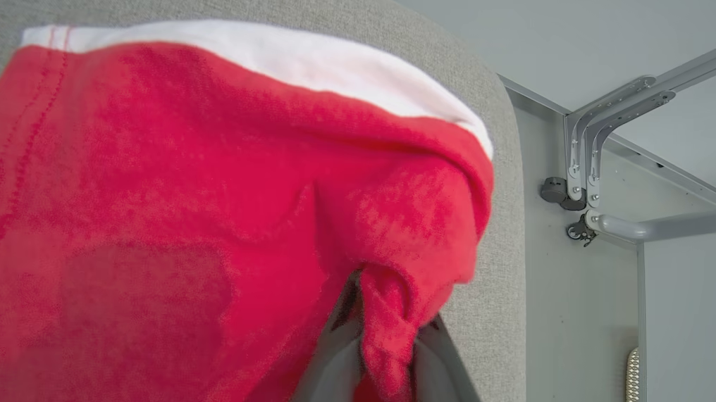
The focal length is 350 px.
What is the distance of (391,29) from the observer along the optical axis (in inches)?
9.72

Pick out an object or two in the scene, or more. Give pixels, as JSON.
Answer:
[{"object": "garment", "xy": [160, 231]}]

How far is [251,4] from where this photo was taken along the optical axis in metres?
0.193

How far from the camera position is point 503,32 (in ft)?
1.981

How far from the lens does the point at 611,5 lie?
0.535 meters

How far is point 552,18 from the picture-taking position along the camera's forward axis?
56.8cm

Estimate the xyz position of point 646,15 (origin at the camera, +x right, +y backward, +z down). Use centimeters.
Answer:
(47.3, -54.4, -30.6)

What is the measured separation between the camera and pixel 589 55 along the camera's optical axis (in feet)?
2.091

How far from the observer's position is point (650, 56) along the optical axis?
62.9cm

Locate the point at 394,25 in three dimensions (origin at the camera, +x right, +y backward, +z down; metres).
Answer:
(0.026, -0.249, -0.124)

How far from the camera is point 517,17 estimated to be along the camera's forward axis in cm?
57.0
